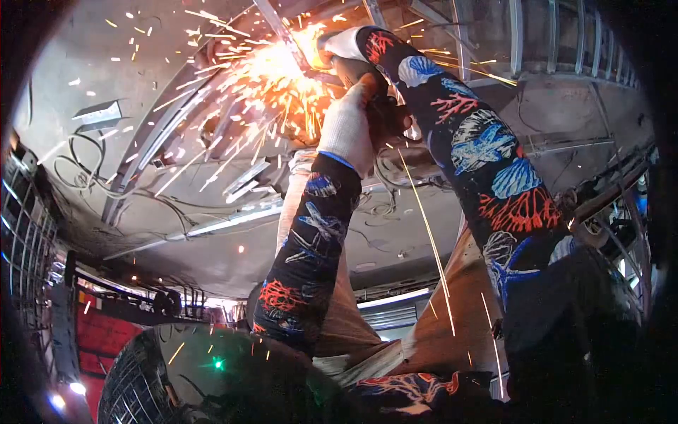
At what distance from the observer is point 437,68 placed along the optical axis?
18.2 centimetres

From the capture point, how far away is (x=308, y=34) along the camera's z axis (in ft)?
1.18

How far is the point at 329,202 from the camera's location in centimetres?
24.8

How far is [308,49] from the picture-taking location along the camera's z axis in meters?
0.38
